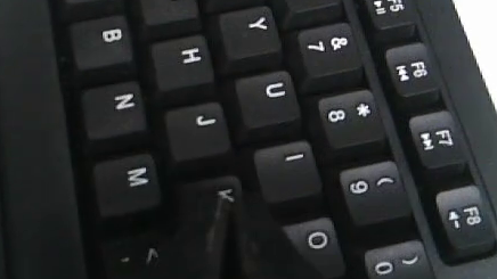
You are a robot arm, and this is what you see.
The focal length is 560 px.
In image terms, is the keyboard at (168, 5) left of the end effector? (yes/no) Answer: yes
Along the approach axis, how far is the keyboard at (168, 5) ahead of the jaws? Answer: 46 mm
